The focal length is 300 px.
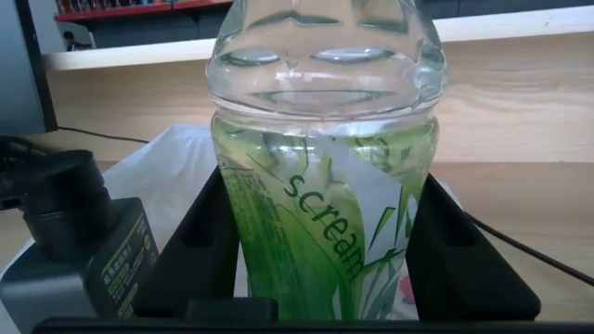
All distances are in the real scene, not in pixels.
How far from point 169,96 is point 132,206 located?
30.2 cm

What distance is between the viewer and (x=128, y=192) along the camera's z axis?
0.192 meters

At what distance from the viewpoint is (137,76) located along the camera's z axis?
1.356ft

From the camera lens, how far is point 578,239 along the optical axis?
0.248 meters

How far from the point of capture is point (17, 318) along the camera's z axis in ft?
0.370

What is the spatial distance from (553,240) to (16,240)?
50.6 centimetres

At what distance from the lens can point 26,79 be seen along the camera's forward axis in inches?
11.61

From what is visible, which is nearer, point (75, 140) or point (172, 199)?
point (172, 199)

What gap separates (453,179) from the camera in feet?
1.154

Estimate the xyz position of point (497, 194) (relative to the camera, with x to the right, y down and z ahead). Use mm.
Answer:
(207, 27, 316)

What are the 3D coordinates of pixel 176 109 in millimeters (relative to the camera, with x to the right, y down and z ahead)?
(-168, -81, 428)

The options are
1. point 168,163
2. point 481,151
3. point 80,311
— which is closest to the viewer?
point 80,311

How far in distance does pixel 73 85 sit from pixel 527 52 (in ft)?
1.902

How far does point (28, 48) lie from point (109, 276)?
292 millimetres

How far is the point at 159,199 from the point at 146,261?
0.215ft

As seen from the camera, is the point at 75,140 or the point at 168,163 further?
the point at 75,140

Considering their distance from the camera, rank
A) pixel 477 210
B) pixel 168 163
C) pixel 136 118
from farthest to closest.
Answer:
pixel 136 118 → pixel 477 210 → pixel 168 163

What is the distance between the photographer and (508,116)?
1.184 feet

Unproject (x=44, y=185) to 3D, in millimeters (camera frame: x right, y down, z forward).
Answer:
(-94, 6, 113)

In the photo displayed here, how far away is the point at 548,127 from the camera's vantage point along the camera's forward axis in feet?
1.173

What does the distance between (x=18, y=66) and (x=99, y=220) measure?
0.271 metres

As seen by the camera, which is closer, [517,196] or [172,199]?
[172,199]

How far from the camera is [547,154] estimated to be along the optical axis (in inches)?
14.49
